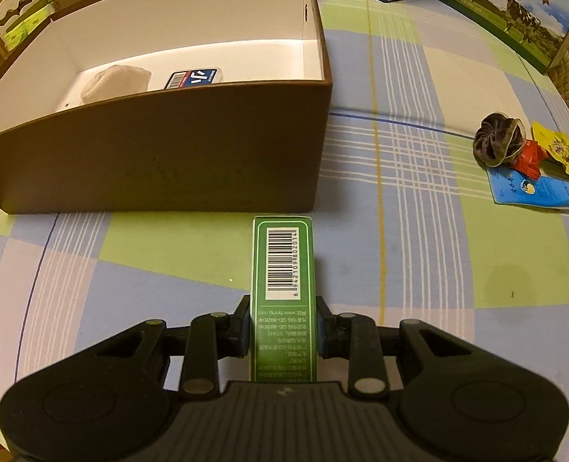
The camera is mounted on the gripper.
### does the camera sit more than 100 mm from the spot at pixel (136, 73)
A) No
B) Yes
B) Yes

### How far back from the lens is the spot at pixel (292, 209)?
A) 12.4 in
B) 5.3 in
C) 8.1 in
C) 8.1 in

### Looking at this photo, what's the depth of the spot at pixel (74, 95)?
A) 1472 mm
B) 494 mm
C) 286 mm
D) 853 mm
C) 286 mm

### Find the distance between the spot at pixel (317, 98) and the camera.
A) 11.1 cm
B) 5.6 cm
A) 11.1 cm

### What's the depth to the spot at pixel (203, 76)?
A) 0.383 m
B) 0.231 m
B) 0.231 m

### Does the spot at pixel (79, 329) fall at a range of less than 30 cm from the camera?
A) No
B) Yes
B) Yes

